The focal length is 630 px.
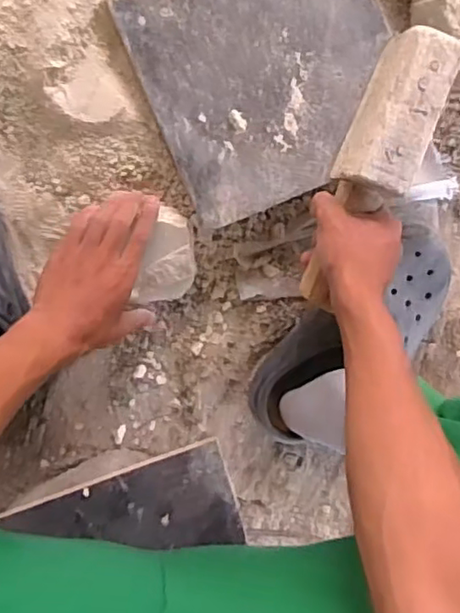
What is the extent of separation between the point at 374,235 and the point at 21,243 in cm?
35.6

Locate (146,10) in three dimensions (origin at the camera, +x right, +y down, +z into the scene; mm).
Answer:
(-78, -275, 568)

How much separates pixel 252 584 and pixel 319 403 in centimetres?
21.6

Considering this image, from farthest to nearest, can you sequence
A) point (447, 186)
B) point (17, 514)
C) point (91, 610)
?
point (447, 186) → point (17, 514) → point (91, 610)

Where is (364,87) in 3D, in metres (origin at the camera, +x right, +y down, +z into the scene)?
(0.132, -0.214, 0.598)

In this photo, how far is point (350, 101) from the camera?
60.0cm

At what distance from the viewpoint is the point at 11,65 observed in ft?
1.900

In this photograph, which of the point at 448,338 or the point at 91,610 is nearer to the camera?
the point at 91,610

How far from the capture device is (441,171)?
2.207 ft

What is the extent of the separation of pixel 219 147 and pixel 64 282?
0.191 m

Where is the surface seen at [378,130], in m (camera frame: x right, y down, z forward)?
(0.121, -0.144, 0.503)

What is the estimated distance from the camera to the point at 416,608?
1.131 feet

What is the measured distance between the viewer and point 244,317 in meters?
0.687

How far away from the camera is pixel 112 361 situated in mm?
691

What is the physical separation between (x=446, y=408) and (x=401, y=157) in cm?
20.5

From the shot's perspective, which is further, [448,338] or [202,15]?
[448,338]

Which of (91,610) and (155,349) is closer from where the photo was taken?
(91,610)

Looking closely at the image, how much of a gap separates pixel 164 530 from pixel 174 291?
22.3cm

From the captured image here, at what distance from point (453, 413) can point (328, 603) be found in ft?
0.552

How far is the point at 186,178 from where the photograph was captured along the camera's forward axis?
23.60 inches

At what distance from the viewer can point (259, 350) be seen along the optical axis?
69.1 centimetres

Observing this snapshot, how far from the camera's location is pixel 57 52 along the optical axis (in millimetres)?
567

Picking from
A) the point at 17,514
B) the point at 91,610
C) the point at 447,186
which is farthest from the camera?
the point at 447,186
